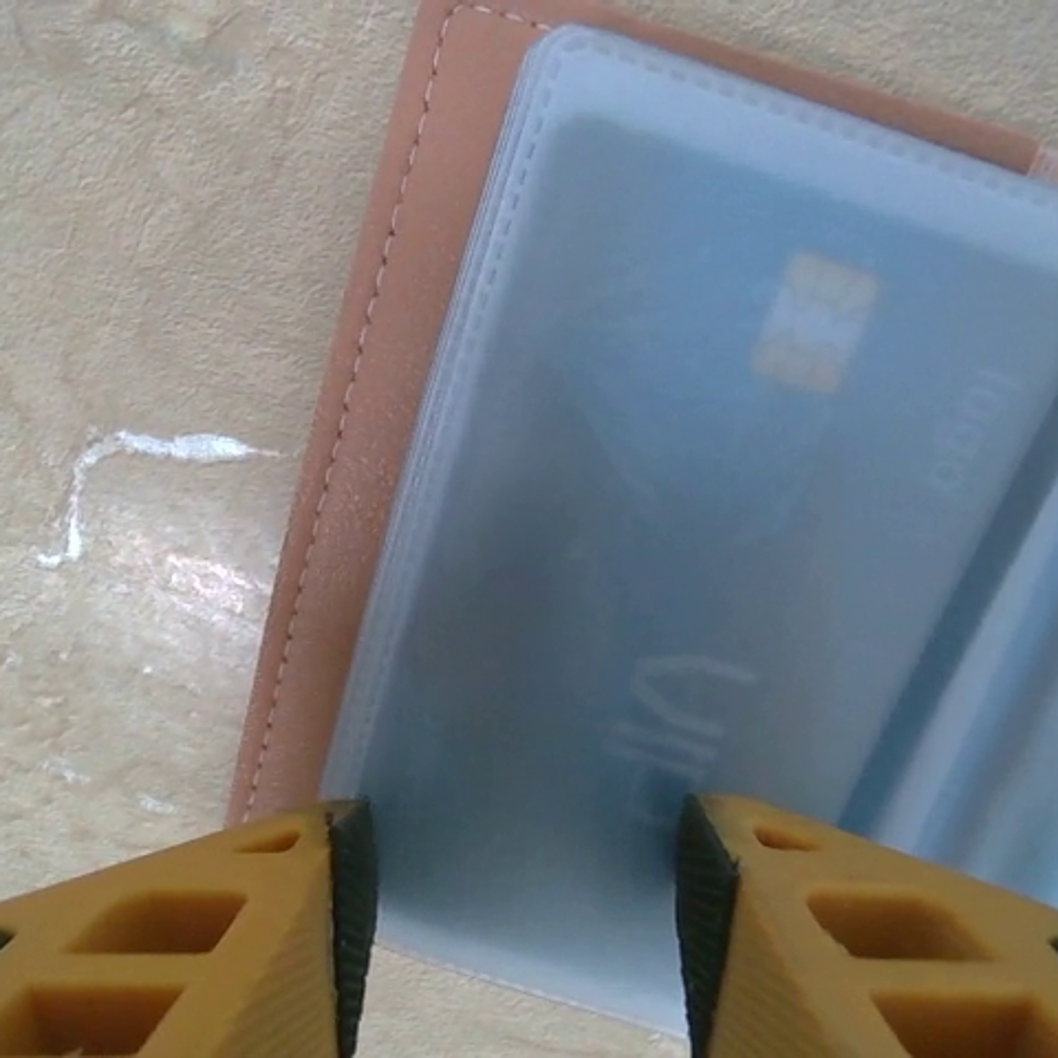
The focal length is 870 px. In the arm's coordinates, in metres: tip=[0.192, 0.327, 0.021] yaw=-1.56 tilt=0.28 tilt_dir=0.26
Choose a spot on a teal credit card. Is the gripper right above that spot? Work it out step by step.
Teal credit card: pixel (783, 369)
Where the gripper would land: (528, 836)
Gap right in the picture ≈ 0.024 m
Gap up in the picture ≈ 0.050 m
Picture right, in the arm's axes = (cos(yaw), sin(yaw)) = (cos(-1.56), sin(-1.56)) = (0.011, -1.000)
Picture up, in the arm's axes = (-sin(yaw), cos(yaw)) = (1.000, 0.011)
Move = gap right × picture right + gap up × picture up = 0.024 × (0.011, -1.000) + 0.050 × (1.000, 0.011) = (0.050, -0.023) m
New position = tip + move = (0.192, 0.327) + (0.050, -0.023) = (0.242, 0.304) m
Distance to move = √(0.050² + (-0.023)²) = 0.055 m
Lined up (within 0.02 m)? 0.055 ≥ 0.02, so no
